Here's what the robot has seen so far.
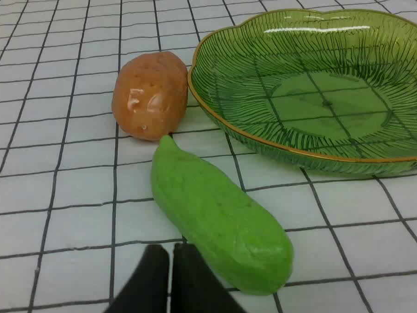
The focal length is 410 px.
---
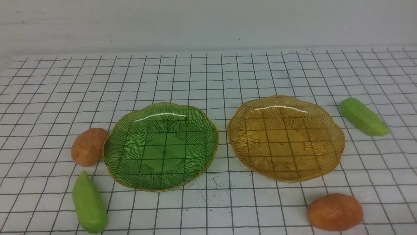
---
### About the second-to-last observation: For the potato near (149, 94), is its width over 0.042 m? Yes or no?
yes

